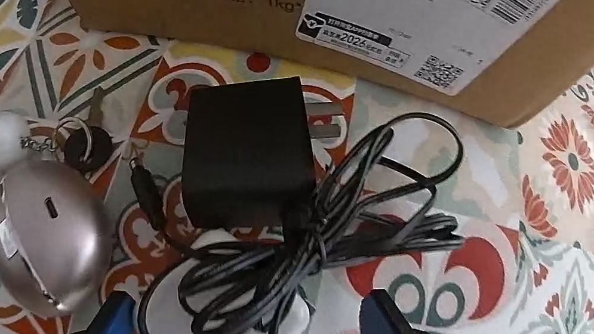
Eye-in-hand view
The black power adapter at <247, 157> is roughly 4.1 cm across.
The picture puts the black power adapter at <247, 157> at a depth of 11.3 cm.
